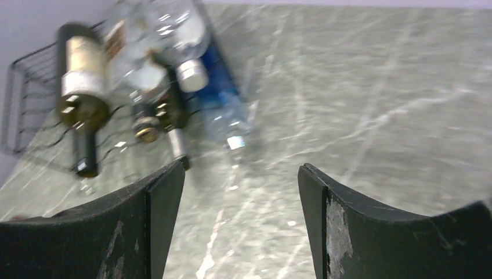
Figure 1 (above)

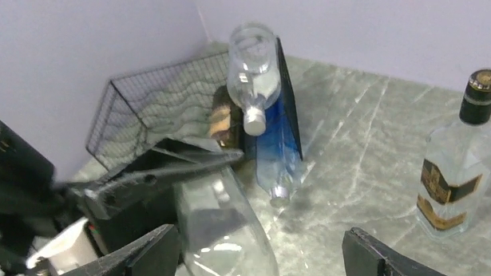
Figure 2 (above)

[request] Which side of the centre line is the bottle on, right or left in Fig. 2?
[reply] Right.
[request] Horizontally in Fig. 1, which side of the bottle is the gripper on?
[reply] Right.
